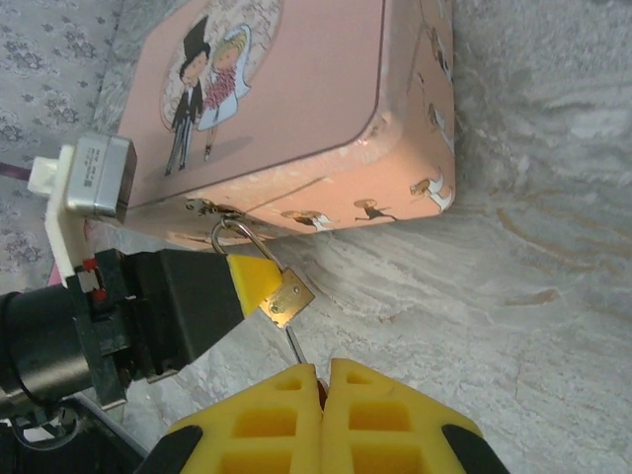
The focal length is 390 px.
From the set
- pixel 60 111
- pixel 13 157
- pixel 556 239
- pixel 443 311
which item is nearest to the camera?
pixel 556 239

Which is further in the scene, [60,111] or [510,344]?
[60,111]

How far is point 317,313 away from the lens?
10.59 inches

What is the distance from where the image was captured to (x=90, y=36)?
0.641 metres

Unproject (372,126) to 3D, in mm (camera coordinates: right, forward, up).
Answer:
(21, 149, 43)

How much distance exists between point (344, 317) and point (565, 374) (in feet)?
0.412

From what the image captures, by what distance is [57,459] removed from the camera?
1.164 feet

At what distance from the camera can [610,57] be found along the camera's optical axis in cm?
19.1

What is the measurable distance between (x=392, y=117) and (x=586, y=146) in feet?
0.367

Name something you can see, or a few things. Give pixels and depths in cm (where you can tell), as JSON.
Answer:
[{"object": "pink box", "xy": [276, 109], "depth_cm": 18.7}, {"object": "padlock", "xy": [287, 296], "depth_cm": 23.3}, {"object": "marble table", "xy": [553, 207], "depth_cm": 19.3}, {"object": "key", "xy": [293, 344]}]

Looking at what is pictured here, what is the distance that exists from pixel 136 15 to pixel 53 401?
1.964 feet

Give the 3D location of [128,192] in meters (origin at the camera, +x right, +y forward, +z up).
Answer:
(-0.102, 0.207, 0.025)

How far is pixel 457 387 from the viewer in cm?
20.4

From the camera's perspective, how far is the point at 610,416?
0.540 feet

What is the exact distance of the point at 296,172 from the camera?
0.578 feet

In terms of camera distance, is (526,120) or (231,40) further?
(231,40)

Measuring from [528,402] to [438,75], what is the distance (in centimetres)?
16.5

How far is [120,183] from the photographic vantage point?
0.191m
